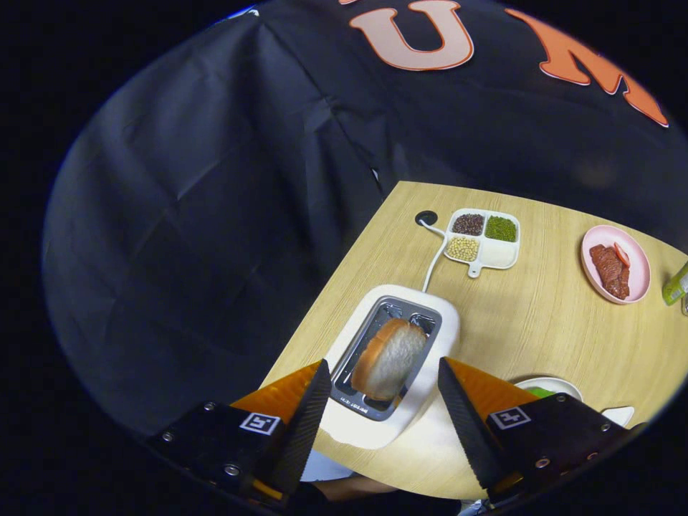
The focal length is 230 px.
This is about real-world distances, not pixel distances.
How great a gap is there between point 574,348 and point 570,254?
22.6 centimetres

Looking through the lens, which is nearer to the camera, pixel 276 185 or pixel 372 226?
pixel 372 226

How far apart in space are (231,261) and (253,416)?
2.511 ft

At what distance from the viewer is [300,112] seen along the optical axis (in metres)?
0.679

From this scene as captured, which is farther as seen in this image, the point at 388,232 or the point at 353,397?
the point at 388,232

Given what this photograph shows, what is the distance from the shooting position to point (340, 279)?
54.5cm

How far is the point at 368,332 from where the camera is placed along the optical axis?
260mm

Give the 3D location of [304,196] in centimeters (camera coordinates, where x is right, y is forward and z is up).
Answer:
(-16.5, 90.8, 28.0)

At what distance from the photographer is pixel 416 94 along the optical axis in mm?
491

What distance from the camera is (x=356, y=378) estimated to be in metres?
0.173

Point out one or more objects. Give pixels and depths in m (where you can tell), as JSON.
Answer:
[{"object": "white dish", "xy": [555, 387], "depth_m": 0.184}, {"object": "cord", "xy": [433, 262]}, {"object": "wooden table", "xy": [533, 330], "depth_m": 0.282}, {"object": "pink plate", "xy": [637, 269]}, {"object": "green bottle", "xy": [684, 278]}, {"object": "white toaster", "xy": [413, 405], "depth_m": 0.176}]

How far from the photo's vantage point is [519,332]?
0.293 meters

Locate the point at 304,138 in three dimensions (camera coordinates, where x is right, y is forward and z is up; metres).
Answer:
(-0.162, 0.759, 0.501)

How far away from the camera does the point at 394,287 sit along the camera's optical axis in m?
0.275

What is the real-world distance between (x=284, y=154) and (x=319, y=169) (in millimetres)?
153

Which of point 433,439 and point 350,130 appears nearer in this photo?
point 433,439

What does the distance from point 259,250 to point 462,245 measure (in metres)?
0.676

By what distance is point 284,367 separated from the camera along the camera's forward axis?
45.5 cm
